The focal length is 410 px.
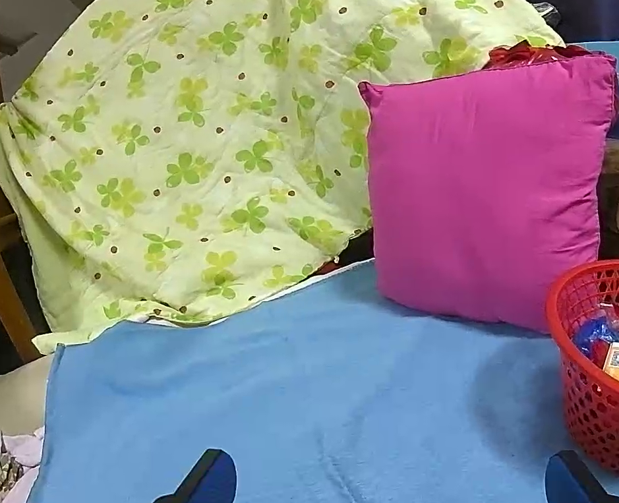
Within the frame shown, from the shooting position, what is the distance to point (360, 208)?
997 millimetres

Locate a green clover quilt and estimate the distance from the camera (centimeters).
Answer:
(223, 107), 106.5 centimeters

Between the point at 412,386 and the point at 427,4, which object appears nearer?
the point at 412,386

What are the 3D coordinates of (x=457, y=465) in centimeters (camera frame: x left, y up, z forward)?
(-14.0, -20.4, 33.2)

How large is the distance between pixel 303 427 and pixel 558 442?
0.292m

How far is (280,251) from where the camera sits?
1.013 metres

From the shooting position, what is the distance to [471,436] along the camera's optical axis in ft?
1.186

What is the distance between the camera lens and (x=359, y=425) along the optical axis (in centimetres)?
42.5

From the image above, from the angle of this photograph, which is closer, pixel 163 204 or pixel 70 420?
pixel 70 420

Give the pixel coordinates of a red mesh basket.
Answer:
(586, 278)

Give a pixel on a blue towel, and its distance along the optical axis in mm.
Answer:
[322, 449], 404 mm

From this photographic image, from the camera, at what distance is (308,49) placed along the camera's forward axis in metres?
0.859

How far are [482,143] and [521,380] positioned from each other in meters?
0.294

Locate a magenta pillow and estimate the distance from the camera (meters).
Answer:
(486, 186), 0.455 meters

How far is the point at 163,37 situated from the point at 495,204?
1026mm

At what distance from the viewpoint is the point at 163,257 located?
3.187 feet

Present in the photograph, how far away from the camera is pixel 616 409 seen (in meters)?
0.222

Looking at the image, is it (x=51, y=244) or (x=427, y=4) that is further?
(x=51, y=244)

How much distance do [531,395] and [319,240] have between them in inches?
27.61

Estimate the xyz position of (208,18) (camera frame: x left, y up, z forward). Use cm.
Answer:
(31.6, 68.3, 100.9)

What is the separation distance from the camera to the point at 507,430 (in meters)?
0.350
